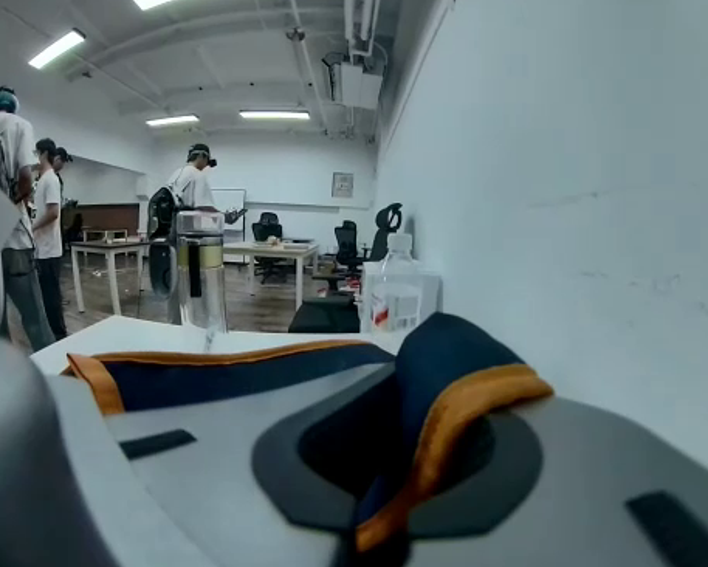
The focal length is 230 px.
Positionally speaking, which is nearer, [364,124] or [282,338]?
[282,338]

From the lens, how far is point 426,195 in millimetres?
1052

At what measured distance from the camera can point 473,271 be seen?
0.60 m

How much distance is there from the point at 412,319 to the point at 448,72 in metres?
1.07

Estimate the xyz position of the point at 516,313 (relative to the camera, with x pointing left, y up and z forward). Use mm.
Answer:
(-332, -73, 410)

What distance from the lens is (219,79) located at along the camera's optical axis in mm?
2856

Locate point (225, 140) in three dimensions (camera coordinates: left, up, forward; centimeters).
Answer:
(290.0, 293.6, 425.9)

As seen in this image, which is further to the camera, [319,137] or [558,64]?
[319,137]

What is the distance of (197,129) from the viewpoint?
4.12 m

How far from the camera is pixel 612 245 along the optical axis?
0.19m

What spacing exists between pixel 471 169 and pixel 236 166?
5257mm

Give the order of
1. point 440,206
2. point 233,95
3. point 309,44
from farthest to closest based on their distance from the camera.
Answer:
point 233,95 → point 309,44 → point 440,206

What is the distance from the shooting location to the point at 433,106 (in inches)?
36.19

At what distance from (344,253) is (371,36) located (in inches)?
129.04

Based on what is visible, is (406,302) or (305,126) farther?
(305,126)

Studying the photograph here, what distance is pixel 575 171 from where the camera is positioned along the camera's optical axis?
9.15 inches

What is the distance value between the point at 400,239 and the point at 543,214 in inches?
11.51

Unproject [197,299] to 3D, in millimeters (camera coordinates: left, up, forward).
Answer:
(211, -26, 297)

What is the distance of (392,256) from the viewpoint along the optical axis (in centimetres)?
28.9

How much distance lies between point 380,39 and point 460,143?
264.7 cm

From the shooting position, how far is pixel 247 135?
423.7cm

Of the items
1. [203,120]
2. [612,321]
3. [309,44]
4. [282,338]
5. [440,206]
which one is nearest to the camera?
[612,321]

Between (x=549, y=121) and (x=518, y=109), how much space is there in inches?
4.56
